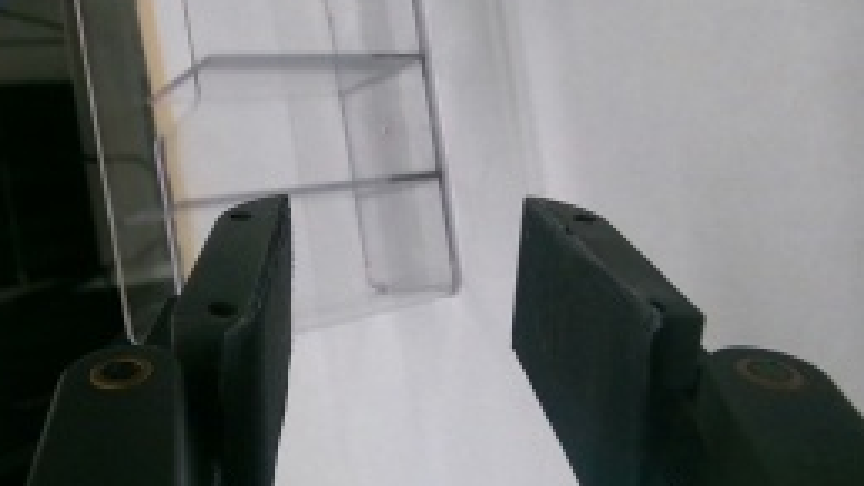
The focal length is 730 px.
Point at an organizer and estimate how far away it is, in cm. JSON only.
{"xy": [252, 48], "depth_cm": 21.7}
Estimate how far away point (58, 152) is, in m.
1.871
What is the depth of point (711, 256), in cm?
17.5
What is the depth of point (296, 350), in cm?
37.3
